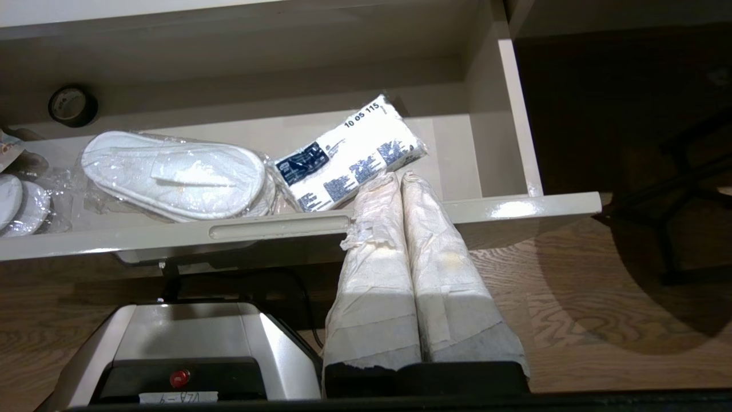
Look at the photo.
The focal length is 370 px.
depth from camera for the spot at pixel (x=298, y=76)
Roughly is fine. 56 centimetres
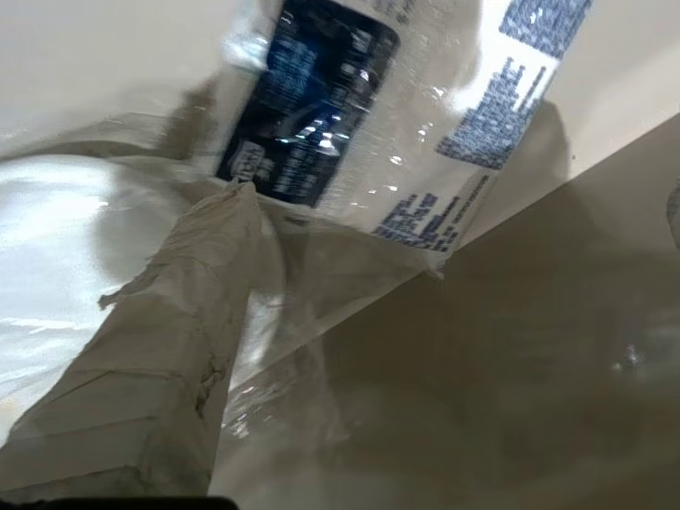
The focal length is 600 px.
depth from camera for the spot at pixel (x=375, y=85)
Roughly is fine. 19 centimetres
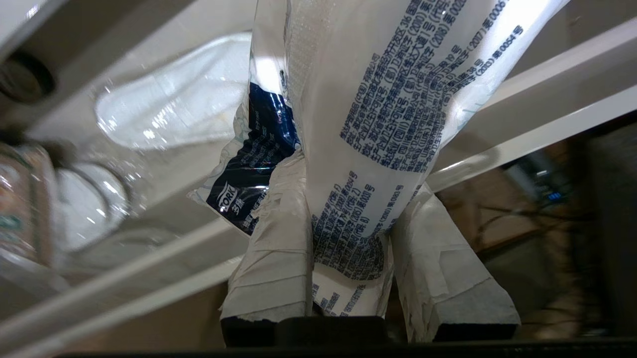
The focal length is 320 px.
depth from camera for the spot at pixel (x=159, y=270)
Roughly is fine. 35 centimetres
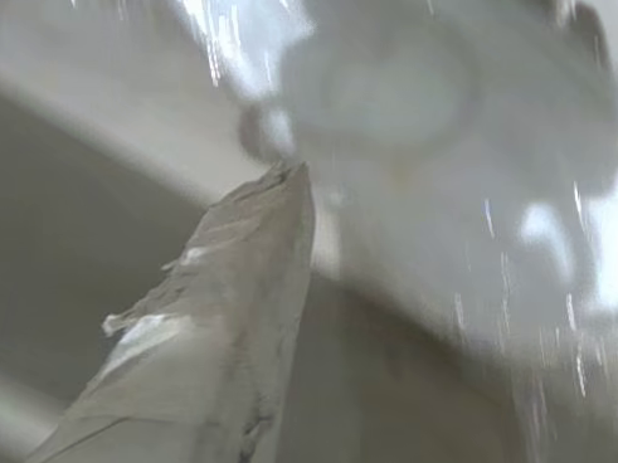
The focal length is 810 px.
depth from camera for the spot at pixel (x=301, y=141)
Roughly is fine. 33 centimetres
